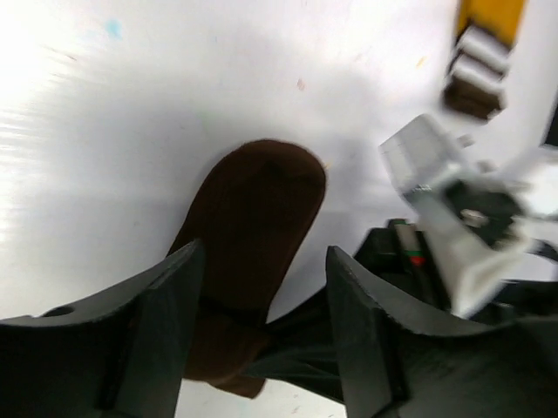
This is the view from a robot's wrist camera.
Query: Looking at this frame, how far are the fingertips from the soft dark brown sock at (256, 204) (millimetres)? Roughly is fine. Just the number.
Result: 62
